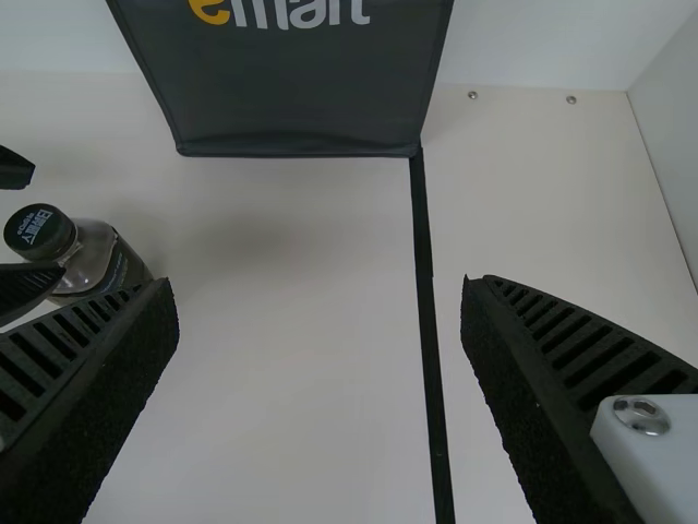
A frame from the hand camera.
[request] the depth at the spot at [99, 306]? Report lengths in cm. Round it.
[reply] 10 centimetres or so.
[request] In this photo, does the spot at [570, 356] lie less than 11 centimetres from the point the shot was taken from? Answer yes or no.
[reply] yes
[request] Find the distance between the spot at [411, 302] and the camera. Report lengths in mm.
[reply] The spot at [411, 302] sits about 458 millimetres away.
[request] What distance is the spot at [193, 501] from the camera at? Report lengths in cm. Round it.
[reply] Approximately 37 centimetres.
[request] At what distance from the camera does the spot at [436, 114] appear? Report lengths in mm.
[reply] Approximately 573 millimetres.
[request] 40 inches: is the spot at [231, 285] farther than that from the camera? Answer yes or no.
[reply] no
